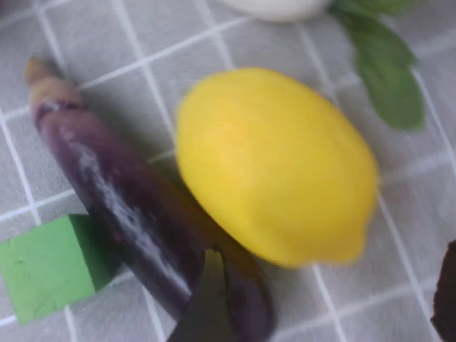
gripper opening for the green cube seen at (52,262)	4.4 centimeters
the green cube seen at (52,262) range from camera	17.9 centimeters
